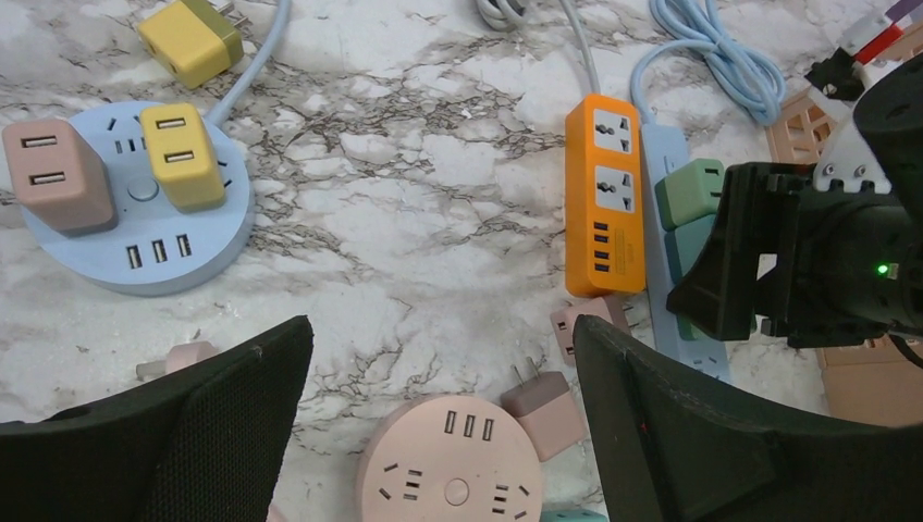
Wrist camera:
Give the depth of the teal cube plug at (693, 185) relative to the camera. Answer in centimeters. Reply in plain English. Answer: 33.0 centimeters from the camera.
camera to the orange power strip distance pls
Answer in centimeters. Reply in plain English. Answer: I'd estimate 34.1 centimeters.
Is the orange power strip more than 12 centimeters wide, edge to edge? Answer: no
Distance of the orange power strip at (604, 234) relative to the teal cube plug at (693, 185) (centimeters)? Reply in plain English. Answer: approx 7.0 centimeters
